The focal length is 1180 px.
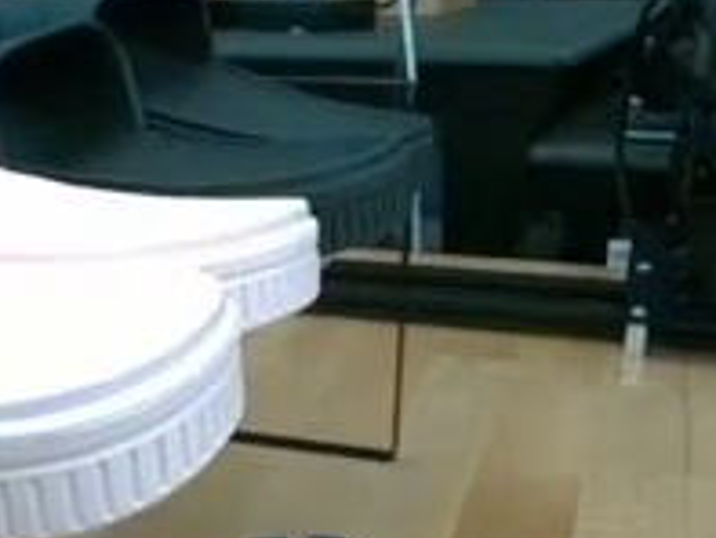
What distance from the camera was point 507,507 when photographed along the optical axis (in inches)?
21.42

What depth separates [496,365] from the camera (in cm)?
72.5

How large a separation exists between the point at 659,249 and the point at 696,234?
6.2 centimetres

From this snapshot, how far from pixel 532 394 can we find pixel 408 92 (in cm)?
45.6

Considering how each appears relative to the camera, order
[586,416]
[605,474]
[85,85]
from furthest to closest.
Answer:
[586,416] > [605,474] > [85,85]

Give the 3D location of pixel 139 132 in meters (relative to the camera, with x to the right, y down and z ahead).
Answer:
(-0.083, -0.051, 0.442)

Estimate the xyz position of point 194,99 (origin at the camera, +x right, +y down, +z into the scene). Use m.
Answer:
(-0.066, -0.066, 0.471)

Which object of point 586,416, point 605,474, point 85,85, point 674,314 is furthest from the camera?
point 674,314

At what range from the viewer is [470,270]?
2.776ft

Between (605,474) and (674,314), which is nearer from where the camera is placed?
(605,474)

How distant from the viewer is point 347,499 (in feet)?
1.79

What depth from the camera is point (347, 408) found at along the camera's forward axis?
2.128 ft

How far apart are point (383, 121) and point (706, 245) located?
0.33 metres

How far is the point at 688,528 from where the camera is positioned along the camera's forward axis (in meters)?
0.53

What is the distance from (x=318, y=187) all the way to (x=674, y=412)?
317mm

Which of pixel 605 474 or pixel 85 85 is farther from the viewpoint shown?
pixel 605 474

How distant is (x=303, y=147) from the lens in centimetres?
44.8

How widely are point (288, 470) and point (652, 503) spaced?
16.8 cm

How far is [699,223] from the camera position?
0.75 metres

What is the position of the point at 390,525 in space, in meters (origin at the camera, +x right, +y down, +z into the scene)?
(0.013, 0.114, 0.524)

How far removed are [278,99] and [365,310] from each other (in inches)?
13.12

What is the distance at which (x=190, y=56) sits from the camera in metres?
0.50
